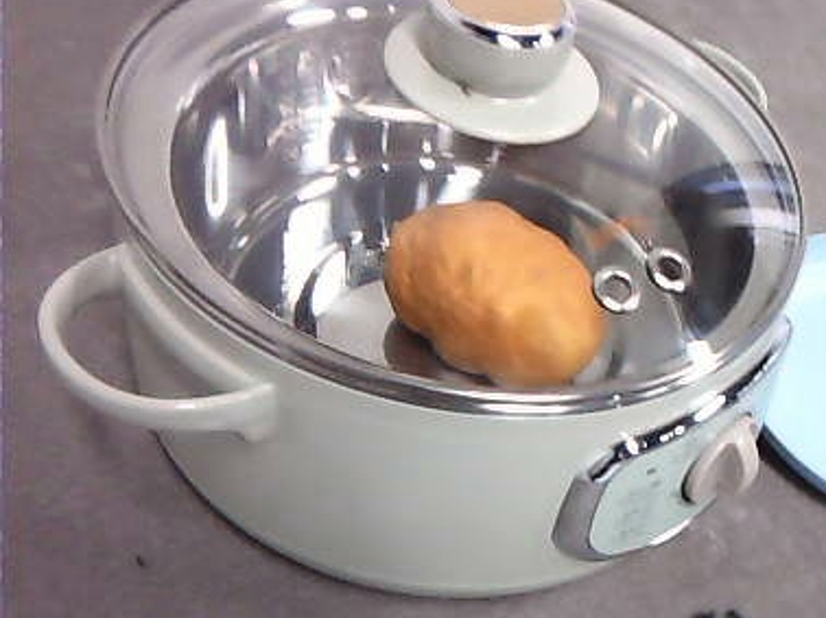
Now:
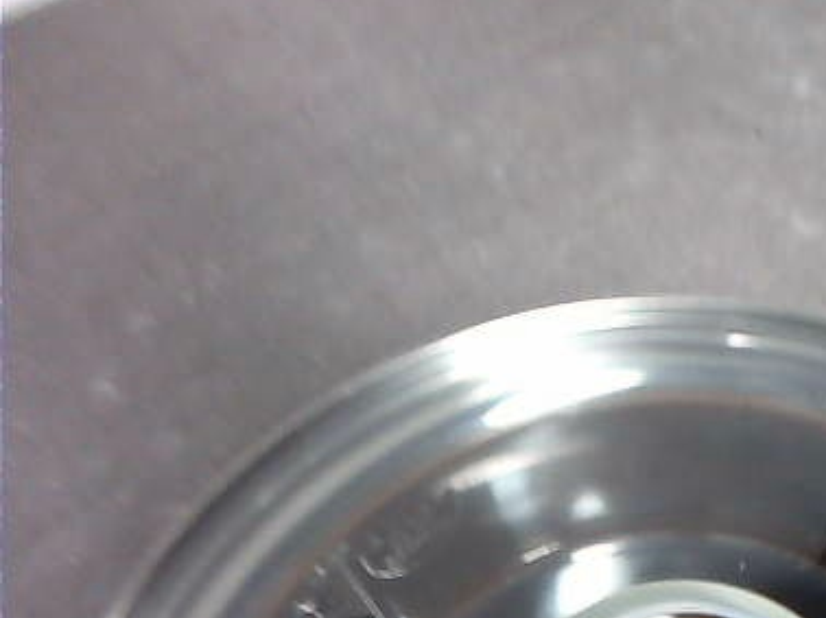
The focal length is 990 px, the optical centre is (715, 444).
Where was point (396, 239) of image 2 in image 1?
hidden
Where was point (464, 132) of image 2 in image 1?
out of view
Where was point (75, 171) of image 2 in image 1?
out of view
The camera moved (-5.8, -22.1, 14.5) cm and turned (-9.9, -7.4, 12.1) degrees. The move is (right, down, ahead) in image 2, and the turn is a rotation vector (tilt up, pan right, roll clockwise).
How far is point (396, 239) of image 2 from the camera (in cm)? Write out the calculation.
In image 1: hidden, so can't triangulate
Estimated depth ≈ 42.9 cm
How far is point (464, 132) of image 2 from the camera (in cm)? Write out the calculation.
In image 1: out of view, so can't triangulate
Estimated depth ≈ 46.1 cm
